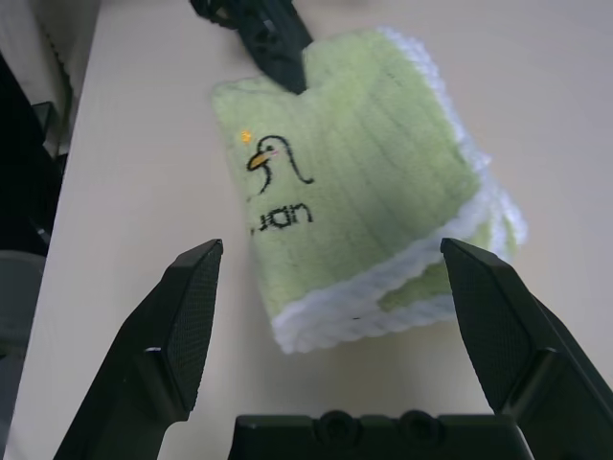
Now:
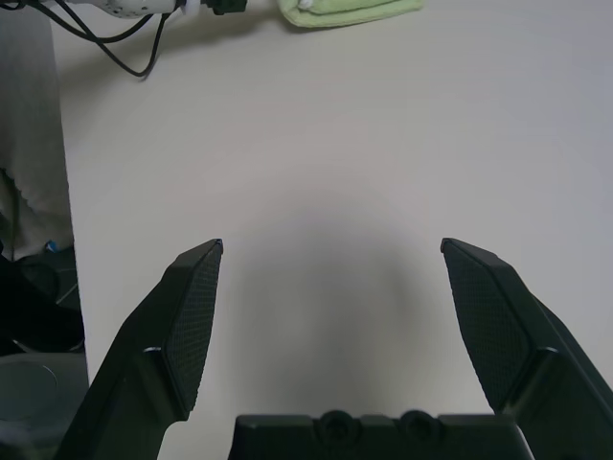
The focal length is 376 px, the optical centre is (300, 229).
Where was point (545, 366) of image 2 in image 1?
on the gripper
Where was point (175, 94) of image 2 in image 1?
hidden
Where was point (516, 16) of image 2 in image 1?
out of view
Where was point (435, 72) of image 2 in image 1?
[512, 51]
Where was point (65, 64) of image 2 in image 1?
out of view
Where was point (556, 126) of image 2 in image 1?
out of view
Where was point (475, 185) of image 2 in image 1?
[512, 192]
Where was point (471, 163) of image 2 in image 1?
[517, 166]
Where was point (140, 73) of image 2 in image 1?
out of view
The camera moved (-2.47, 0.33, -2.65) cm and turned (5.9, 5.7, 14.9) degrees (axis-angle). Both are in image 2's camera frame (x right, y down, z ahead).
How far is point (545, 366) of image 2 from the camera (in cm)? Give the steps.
Same point in image 1: it moves with the camera, so can't triangulate
Depth by eye ≈ 7.5 cm
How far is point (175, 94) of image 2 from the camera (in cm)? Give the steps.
Same point in image 1: hidden, so can't triangulate
Depth by eye ≈ 35.8 cm
